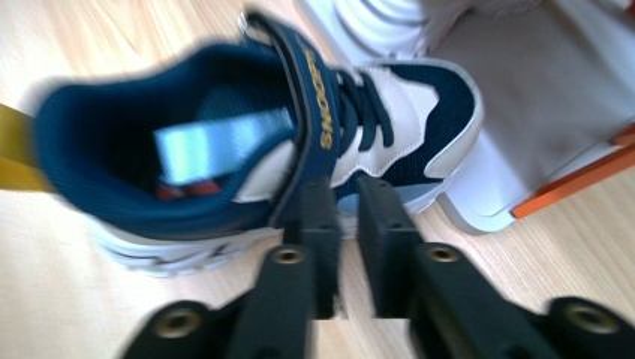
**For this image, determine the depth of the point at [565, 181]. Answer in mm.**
Roughly 192 millimetres.

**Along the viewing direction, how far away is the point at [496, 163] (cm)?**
The depth is 22.3 centimetres.

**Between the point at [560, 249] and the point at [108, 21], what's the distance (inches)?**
The distance is about 13.7 inches.

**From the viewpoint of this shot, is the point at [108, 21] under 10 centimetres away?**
no

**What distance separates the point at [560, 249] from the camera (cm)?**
21.9 centimetres.

